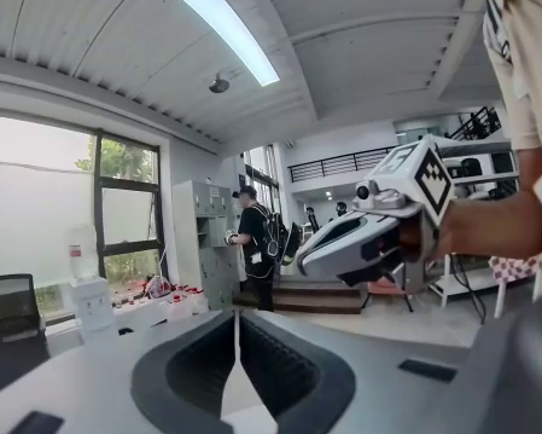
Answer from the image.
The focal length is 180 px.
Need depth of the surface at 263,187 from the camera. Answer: about 6.15 meters
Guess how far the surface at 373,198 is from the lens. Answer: about 0.21 meters
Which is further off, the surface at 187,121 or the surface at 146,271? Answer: the surface at 187,121
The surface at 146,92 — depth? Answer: about 1.60 meters
